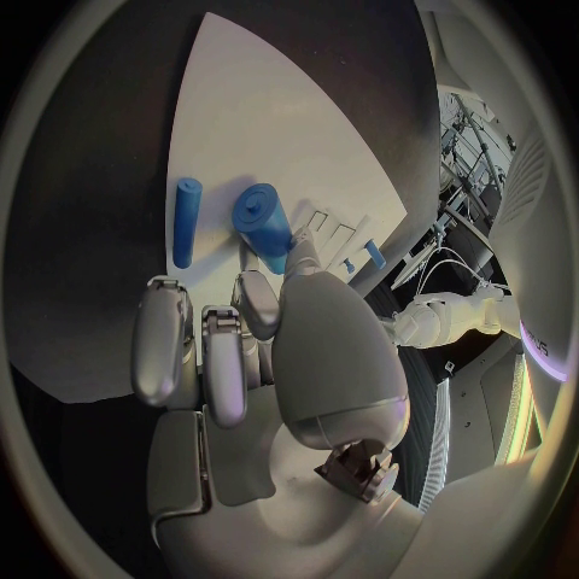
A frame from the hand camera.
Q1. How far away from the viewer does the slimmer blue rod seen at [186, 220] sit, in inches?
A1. 3.2

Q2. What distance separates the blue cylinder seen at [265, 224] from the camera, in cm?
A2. 9.3

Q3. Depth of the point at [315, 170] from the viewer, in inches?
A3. 4.6

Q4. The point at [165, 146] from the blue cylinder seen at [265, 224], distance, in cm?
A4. 6.9

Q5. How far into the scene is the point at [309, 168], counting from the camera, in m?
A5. 0.113

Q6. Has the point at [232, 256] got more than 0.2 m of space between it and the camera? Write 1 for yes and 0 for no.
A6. 0

